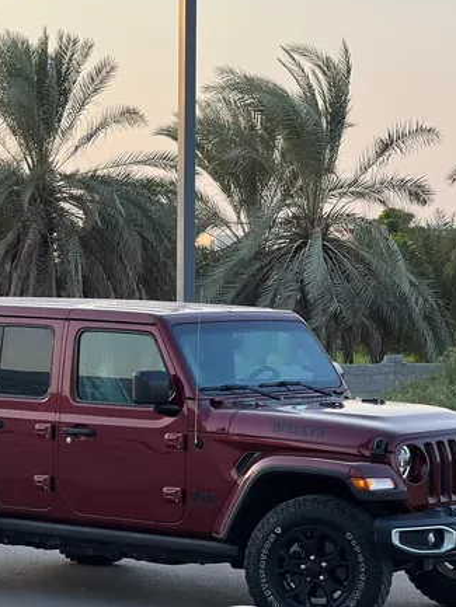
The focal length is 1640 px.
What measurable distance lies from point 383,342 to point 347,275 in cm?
292

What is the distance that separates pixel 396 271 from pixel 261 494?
23318 mm

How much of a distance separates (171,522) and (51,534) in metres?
0.90

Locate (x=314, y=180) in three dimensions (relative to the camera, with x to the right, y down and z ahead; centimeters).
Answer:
(172, -244, 3266)

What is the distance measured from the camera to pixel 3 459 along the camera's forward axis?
993cm

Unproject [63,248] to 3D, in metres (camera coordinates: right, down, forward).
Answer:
(-3.51, -1.17, 35.07)

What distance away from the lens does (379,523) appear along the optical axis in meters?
8.49

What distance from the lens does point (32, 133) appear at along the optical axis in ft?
116

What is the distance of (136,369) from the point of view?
378 inches

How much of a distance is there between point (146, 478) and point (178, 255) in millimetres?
7516

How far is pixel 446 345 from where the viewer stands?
108ft

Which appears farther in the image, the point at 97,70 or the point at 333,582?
the point at 97,70

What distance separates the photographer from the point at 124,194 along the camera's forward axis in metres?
35.4

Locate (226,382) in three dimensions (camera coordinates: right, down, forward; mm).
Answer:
(-8, 456, 9532)

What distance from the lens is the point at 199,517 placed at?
9139 millimetres

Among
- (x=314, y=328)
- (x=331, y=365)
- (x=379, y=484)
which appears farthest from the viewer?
(x=314, y=328)

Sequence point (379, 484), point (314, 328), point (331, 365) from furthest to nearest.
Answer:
point (314, 328) > point (331, 365) > point (379, 484)

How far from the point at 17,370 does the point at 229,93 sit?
23.4 meters

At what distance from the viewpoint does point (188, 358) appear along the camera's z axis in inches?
373

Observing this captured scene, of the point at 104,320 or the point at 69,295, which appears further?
the point at 69,295

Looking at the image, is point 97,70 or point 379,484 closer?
point 379,484

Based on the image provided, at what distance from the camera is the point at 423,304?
107ft

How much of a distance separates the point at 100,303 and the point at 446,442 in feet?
8.39
